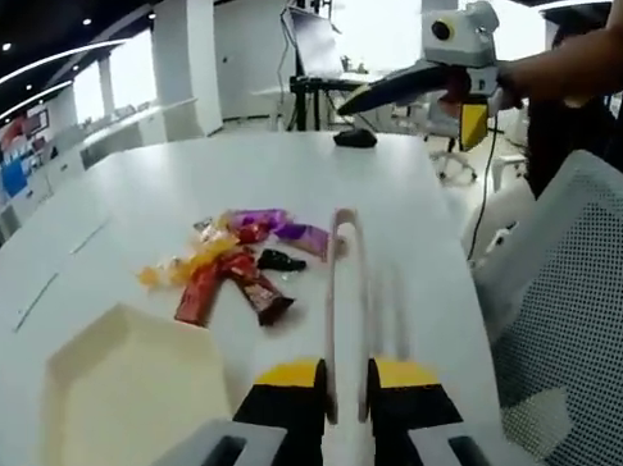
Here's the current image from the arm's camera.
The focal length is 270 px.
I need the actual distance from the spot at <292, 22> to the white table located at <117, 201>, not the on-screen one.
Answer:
around 66.2 cm
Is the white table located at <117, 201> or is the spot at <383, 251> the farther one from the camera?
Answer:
the white table located at <117, 201>
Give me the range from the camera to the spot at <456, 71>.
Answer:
around 22.4 cm
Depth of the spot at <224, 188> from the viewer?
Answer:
around 44.2 cm
